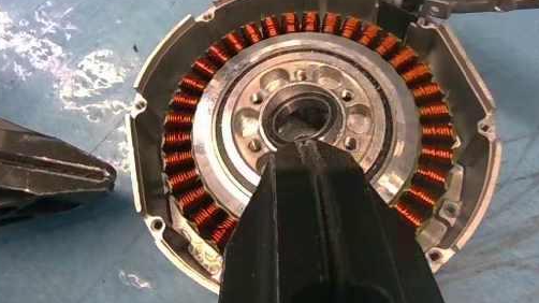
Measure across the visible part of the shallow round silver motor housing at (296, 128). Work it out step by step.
Real span ~ 9.5 cm
Endpoints: (130, 144), (492, 110)
Span in pixels = sqrt((492 - 130)**2 + (144 - 110)**2) = 364 px
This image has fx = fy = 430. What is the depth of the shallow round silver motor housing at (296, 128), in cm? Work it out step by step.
Distance from the camera = focal length * real span / span in pixels = 430 * 9.5 / 364 = 11.2 cm
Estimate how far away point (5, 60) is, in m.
0.174
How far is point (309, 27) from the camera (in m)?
0.131
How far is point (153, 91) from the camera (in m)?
0.121
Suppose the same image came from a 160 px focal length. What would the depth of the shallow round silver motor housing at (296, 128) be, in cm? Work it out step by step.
Distance from the camera = focal length * real span / span in pixels = 160 * 9.5 / 364 = 4.2 cm
